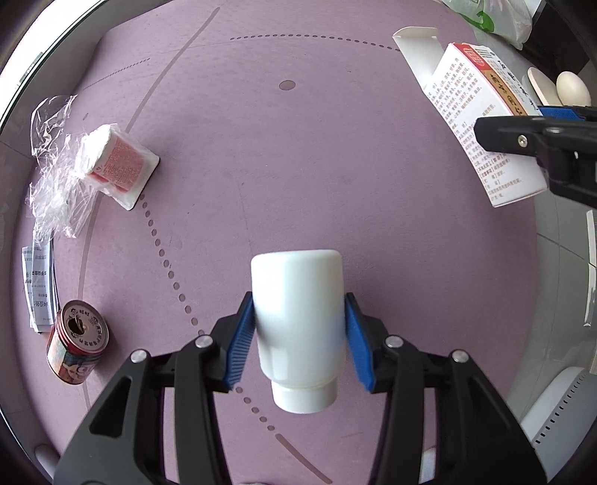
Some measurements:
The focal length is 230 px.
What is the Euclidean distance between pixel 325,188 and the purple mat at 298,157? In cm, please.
3.5 cm
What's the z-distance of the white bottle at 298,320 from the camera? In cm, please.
9.2 cm
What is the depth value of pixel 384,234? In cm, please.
16.0 cm
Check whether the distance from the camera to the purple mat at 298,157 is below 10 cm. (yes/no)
no
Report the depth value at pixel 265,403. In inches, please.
5.7 in
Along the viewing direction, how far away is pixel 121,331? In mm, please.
162 mm
